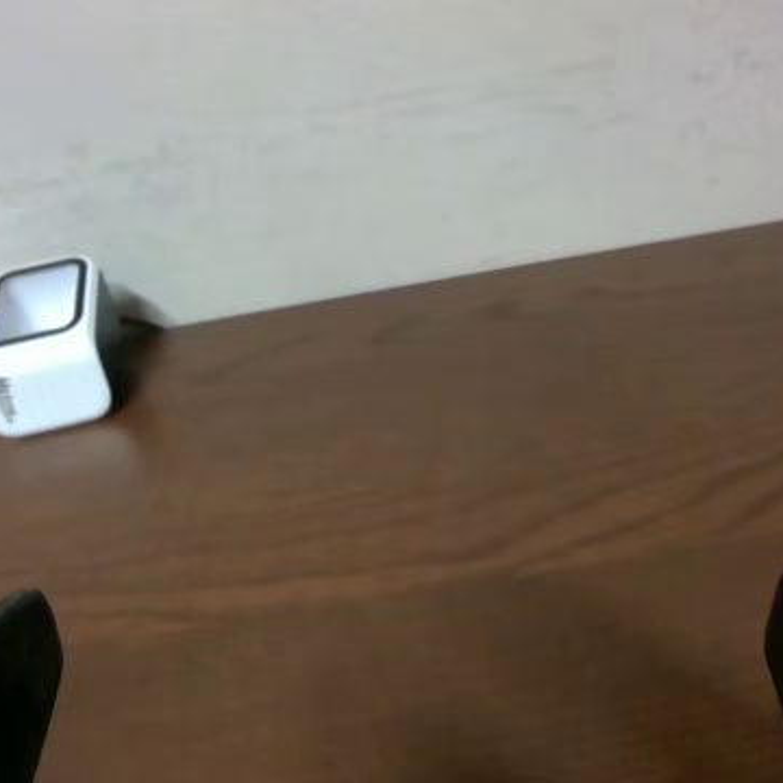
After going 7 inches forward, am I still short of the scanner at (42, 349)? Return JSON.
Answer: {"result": true}
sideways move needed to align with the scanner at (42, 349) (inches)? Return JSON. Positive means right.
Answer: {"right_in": -9.4}
